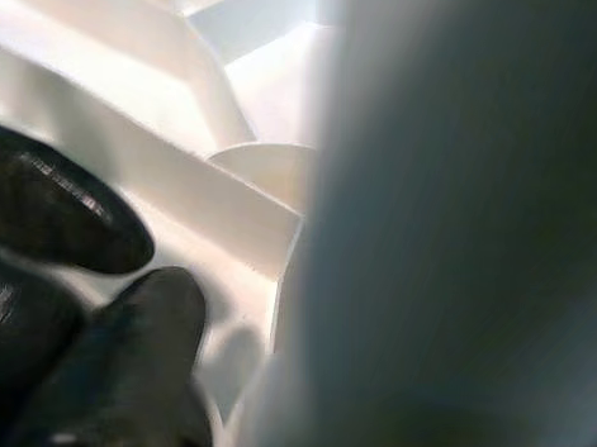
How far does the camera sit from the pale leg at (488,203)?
Close to 2.9 in.
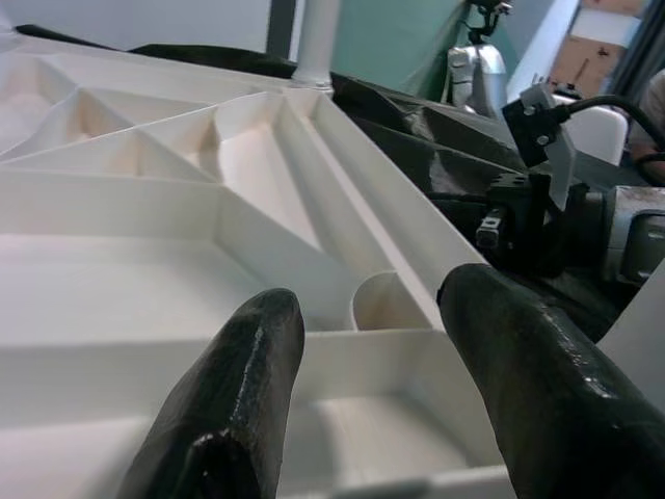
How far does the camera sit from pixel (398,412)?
Close to 5.4 in.
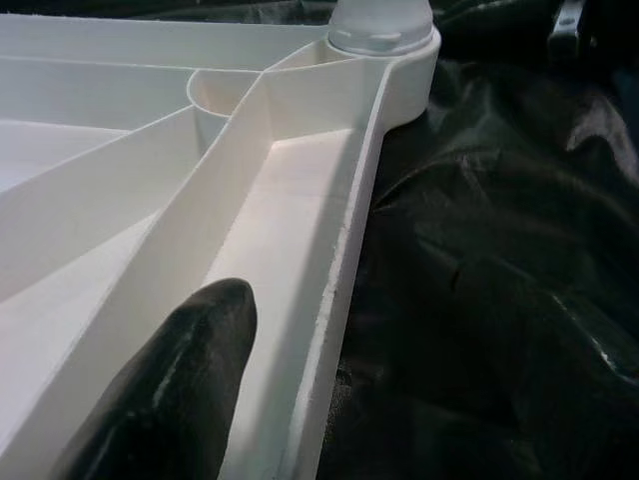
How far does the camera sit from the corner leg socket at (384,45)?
Close to 8.7 in.
